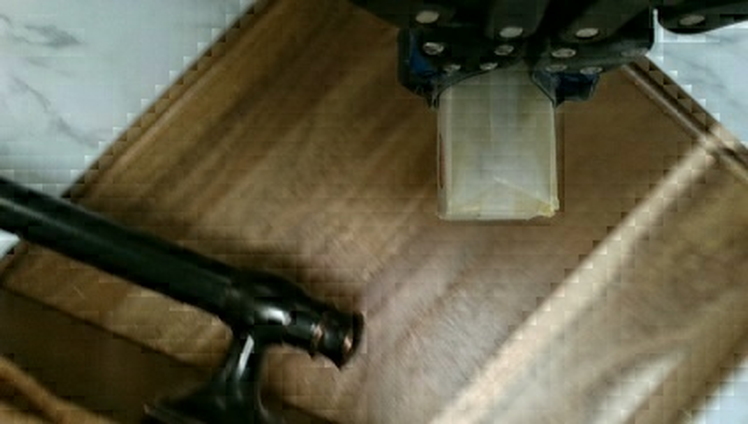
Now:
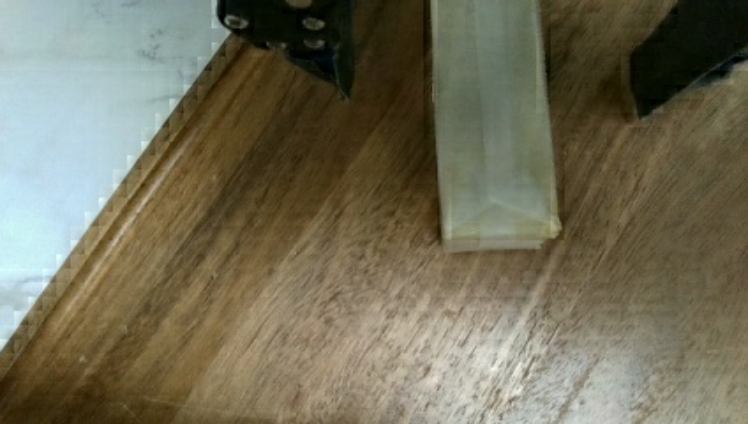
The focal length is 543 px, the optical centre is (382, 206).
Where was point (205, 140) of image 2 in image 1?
[236, 63]
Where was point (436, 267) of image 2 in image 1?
[364, 171]
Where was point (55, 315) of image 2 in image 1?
[122, 154]
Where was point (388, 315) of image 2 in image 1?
[330, 194]
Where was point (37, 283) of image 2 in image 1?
[107, 133]
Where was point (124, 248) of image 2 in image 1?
[173, 122]
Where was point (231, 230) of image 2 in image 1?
[243, 124]
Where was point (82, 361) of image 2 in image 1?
[136, 185]
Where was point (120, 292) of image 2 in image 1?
[167, 148]
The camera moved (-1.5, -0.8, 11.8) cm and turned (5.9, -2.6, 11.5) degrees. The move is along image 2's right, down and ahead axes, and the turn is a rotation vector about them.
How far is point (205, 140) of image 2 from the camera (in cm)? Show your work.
Match in image 1: (236, 63)
Lens distortion: small
With the camera's turn undone = (236, 63) rotated by (-5.9, 2.6, -11.5) degrees = (245, 151)
Shift in x = 245 − 205 = 40 px
Pixels from centre = 245 − 382 = -137 px
Depth = (focal length × move right − pixels from centre × move ahead) ÷ shift = (543 × (-1.5) − (-137) × 11.8) ÷ 40 = (-814.5 − (-1616.6)) ÷ 40 = 802.1 ÷ 40 = 20.1 cm
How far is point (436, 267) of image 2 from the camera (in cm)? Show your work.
Match in image 1: (364, 171)
Lens distortion: small
With the camera's turn undone = (364, 171) rotated by (-5.9, 2.6, -11.5) degrees = (387, 228)
Shift in x = 387 − 436 = -49 px
Pixels from centre = 387 − 382 = 5 px
Depth = (focal length × move right − pixels from centre × move ahead) ÷ shift = (543 × (-1.5) − 5 × 11.8) ÷ (-49) = (-814.5 − 59) ÷ (-49) = -873.5 ÷ (-49) = 17.8 cm
